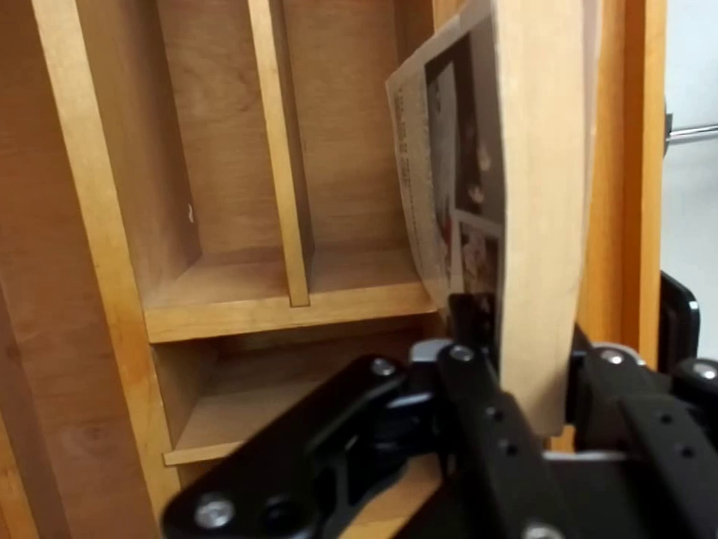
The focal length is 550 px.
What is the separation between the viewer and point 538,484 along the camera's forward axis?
75 millimetres

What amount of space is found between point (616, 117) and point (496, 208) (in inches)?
6.15

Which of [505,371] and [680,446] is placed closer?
[680,446]

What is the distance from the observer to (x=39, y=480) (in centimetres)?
42.5

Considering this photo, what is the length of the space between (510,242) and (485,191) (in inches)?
0.67

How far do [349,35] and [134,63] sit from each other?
0.473ft

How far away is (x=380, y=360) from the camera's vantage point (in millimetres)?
121

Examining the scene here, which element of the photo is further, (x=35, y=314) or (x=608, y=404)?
(x=35, y=314)

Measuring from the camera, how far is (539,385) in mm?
132

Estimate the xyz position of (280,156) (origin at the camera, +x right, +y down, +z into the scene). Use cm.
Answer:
(-3.8, -5.5, 27.2)

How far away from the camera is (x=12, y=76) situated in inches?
14.70

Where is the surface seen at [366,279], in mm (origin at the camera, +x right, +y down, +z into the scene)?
(4, 6, 302)

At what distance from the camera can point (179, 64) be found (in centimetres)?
38.1

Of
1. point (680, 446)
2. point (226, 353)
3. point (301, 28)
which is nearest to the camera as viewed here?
point (680, 446)

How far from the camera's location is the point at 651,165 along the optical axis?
23.8cm

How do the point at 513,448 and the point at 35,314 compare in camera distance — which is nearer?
the point at 513,448

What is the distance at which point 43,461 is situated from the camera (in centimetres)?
43.3

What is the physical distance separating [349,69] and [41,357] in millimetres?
306

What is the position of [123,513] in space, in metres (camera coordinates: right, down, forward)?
(-0.190, 0.199, 0.462)

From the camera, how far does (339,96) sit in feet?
1.288

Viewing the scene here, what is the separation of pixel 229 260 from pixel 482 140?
0.914ft

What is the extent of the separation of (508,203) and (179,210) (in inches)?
11.52

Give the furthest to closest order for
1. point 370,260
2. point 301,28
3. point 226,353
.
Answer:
point 226,353 > point 301,28 > point 370,260
